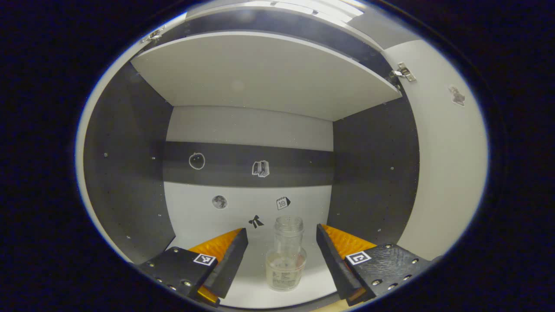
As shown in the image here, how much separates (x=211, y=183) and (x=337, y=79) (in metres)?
0.39

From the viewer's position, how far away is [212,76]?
19.8cm

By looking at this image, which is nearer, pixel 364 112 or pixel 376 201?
pixel 376 201

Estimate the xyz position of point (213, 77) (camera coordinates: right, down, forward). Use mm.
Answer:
(-121, -177, 204)

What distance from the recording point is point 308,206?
388mm

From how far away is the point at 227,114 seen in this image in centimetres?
33.7

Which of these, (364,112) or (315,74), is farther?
(364,112)

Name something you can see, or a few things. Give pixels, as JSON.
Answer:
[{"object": "white cabinet shelf", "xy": [256, 294]}]

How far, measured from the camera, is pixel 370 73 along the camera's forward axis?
155 mm

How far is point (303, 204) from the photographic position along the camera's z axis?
1.258 feet

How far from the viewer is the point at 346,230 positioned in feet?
1.04

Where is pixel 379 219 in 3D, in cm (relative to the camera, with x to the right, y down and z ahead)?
(23.4, 15.9, 22.2)

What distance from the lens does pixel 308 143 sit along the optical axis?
39.4 centimetres

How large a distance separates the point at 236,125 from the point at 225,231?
1.108ft

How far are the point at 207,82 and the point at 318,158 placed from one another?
36.8cm

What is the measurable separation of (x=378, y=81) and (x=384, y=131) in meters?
0.13

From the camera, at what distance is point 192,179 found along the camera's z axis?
1.013 ft

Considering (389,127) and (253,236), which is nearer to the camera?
(389,127)
